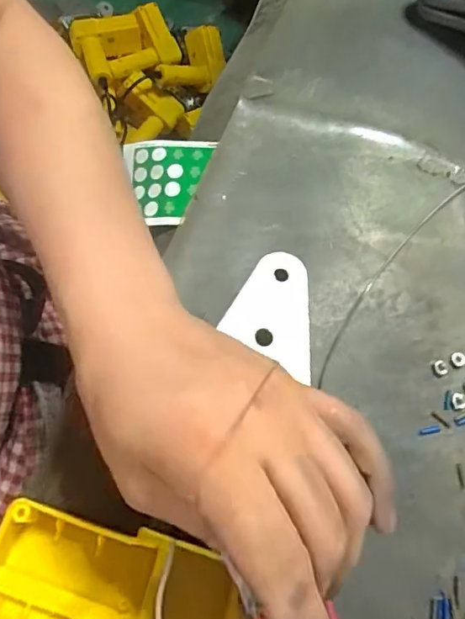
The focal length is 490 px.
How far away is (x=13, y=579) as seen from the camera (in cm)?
24.3

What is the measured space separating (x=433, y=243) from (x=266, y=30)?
0.691 feet

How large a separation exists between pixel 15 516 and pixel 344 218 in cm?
22.3

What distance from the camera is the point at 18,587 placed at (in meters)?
0.24

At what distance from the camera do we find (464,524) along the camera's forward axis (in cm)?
26.2

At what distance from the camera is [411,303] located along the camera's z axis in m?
0.28

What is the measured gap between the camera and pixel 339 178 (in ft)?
0.99

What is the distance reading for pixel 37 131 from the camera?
23.6 cm

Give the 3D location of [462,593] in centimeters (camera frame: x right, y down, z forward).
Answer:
(10.4, 12.1, 25.6)

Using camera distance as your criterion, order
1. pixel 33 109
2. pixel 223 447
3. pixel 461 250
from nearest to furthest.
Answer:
pixel 223 447
pixel 33 109
pixel 461 250

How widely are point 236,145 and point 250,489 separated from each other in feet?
0.71

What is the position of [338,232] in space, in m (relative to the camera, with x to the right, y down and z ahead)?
(0.065, -0.050, 0.293)

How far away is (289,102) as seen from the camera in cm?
31.3

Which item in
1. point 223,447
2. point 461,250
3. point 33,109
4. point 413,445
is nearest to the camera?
point 223,447

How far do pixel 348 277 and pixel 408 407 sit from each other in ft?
0.24

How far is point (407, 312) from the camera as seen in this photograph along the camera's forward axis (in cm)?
28.4

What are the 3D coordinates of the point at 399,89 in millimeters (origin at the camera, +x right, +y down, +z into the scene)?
(123, -161, 326)

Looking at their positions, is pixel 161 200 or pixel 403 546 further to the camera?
pixel 161 200

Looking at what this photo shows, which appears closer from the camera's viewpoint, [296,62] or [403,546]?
[403,546]

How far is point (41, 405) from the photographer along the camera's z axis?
12.92 inches

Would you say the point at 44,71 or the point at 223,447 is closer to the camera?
the point at 223,447

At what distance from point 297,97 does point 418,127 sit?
8.6 centimetres

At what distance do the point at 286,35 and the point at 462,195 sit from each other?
6.84 inches
